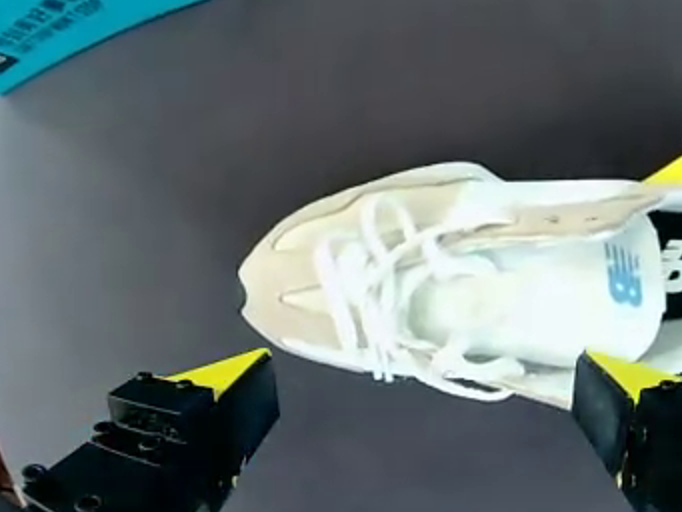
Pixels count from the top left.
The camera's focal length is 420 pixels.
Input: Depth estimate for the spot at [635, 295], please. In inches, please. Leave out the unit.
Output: 5.3
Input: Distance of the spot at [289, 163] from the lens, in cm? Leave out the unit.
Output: 26.7
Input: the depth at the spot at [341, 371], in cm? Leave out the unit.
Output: 27.4
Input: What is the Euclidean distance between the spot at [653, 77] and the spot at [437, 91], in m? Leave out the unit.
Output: 0.141
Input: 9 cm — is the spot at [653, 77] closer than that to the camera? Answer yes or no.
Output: No.
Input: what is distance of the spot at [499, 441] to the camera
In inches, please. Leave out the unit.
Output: 9.8
